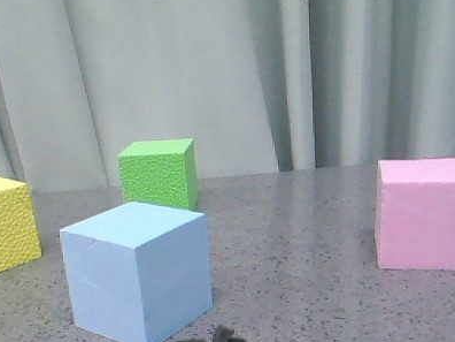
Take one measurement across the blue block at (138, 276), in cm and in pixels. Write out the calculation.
True span ≈ 8.2 cm
Endpoints: (68, 287), (209, 266)
Span in pixels = √((209 - 68)² + (287 - 266)²) = 143 px
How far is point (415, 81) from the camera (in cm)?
64.2
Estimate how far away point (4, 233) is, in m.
0.419
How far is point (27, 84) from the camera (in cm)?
58.8
